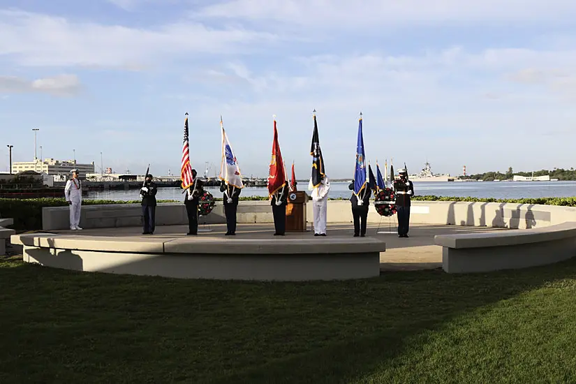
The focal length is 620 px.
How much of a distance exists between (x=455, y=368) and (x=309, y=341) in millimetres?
1467

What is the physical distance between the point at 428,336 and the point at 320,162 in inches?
390

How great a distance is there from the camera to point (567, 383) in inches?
189

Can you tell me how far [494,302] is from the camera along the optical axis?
762 cm

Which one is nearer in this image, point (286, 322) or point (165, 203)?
point (286, 322)

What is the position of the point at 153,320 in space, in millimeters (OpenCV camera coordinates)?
(-1503, 1444, 6945)

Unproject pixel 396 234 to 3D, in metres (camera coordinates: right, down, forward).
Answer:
(2.86, 1.13, 16.36)

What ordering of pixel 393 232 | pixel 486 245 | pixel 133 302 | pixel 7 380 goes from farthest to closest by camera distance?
pixel 393 232, pixel 486 245, pixel 133 302, pixel 7 380

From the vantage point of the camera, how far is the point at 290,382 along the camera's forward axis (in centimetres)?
489

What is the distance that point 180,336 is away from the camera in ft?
20.7

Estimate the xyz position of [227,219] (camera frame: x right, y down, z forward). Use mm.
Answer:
(-1521, 699, 15695)

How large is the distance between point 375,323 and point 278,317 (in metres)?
1.10

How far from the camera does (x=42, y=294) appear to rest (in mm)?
8305

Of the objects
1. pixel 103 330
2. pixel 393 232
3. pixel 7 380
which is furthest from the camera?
pixel 393 232

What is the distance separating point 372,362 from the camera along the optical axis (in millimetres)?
5355

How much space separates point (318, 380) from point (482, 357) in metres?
1.58

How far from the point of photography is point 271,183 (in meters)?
15.5

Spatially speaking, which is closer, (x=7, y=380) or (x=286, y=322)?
(x=7, y=380)

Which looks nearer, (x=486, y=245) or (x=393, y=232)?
(x=486, y=245)

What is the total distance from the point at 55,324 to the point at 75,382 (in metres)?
1.88

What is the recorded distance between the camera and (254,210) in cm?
2081

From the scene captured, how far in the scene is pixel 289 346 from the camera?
5.89 metres

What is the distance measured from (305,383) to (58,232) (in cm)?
1409
